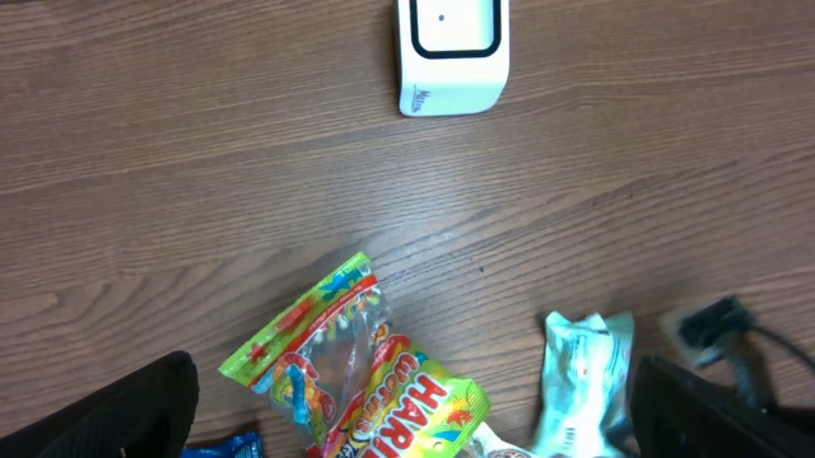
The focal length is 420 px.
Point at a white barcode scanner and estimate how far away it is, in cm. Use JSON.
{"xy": [453, 31], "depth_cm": 32.3}
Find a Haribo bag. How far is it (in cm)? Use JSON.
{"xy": [375, 402], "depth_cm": 29.4}
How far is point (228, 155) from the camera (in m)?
0.357
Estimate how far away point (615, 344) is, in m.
0.350
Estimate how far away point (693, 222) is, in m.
0.400
